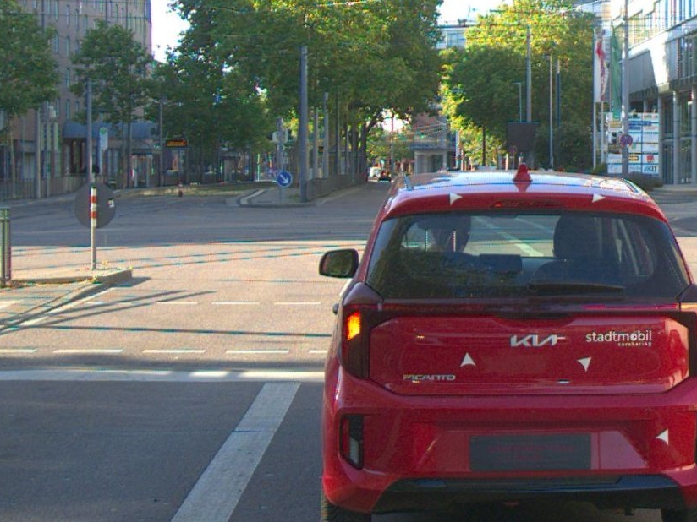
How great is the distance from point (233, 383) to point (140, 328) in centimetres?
347

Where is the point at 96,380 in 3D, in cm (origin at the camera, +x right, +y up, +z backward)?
(-177, -80, -1013)

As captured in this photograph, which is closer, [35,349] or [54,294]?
[35,349]

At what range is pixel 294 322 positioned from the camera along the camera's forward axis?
44.8ft

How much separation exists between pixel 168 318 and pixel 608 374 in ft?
30.9

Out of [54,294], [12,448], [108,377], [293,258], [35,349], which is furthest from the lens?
[293,258]

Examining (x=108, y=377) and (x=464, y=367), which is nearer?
(x=464, y=367)

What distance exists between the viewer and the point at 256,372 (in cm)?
1044

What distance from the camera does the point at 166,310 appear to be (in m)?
14.9

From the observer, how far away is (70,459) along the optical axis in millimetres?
7467

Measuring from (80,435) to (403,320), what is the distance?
3.55 metres

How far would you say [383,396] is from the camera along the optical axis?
509 centimetres

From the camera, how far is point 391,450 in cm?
506

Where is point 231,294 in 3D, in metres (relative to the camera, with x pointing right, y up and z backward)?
(-1.37, -0.36, -16.58)

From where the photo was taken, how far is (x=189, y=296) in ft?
53.3

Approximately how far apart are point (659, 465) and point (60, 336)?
27.8ft

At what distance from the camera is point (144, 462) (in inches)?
293

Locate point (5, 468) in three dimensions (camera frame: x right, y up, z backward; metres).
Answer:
(-1.72, -0.99, -7.35)

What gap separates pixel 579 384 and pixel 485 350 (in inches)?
14.6

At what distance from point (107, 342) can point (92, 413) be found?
3554 mm

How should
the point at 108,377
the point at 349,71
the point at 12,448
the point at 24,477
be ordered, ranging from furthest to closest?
the point at 349,71 > the point at 108,377 > the point at 12,448 > the point at 24,477

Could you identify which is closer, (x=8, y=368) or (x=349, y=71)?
(x=8, y=368)

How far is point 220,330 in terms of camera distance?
42.6 feet
